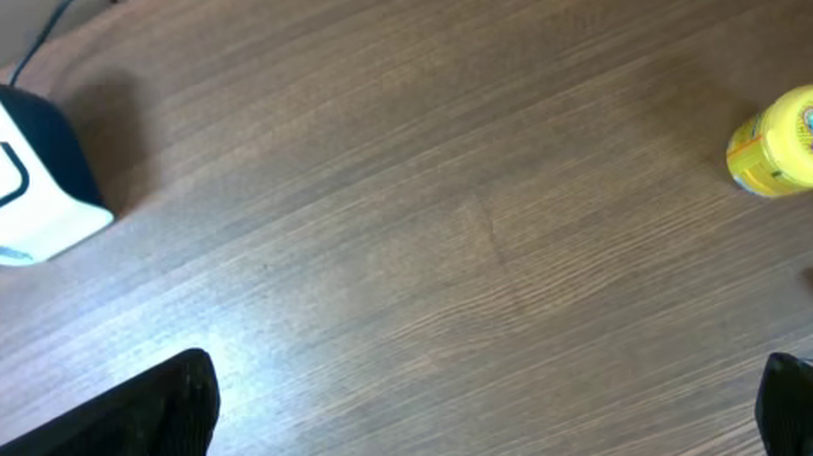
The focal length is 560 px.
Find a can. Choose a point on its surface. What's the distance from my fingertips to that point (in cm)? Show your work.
Where the fingertips would meet: pixel (486, 378), depth ~ 9.5 cm
Can: pixel (801, 147), depth ~ 30.8 cm
Forward = object depth - fingertip depth = 30.8 - 9.5 = 21.3 cm
Right of the fingertips ~ 17.3 cm
Down from the fingertips ~ -4.9 cm
Straight-line distance = sqrt(forward**2 + right**2 + down**2) = sqrt(21.3**2 + 17.3**2 + (-4.9)**2) = 27.9 cm
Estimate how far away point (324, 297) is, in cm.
41.7
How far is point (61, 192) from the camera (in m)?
0.390
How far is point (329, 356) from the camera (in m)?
0.410
